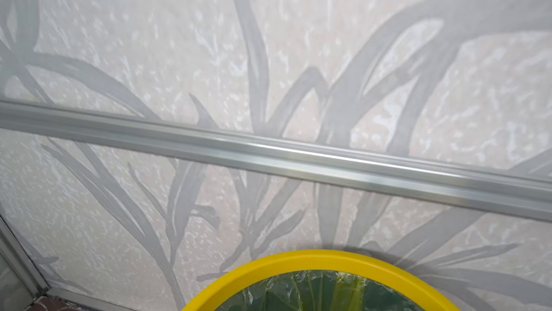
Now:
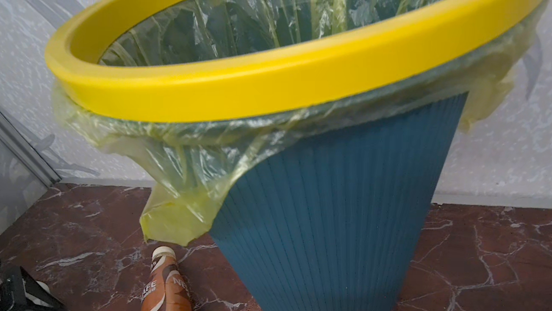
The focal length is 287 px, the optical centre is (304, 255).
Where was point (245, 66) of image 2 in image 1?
moved
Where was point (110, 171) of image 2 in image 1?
[104, 295]
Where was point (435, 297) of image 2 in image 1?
out of view
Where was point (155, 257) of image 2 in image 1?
out of view
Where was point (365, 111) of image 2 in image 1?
moved
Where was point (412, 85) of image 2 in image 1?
moved
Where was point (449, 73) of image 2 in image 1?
moved
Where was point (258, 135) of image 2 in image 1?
moved
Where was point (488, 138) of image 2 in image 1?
out of view
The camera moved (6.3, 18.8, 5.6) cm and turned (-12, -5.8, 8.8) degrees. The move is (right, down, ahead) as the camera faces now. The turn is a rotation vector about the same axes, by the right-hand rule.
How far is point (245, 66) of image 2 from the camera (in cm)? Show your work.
Match in image 1: it moved, so can't triangulate
Depth by eye ≈ 9.0 cm
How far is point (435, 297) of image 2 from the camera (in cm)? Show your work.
Match in image 1: out of view, so can't triangulate
Depth by eye ≈ 36.0 cm
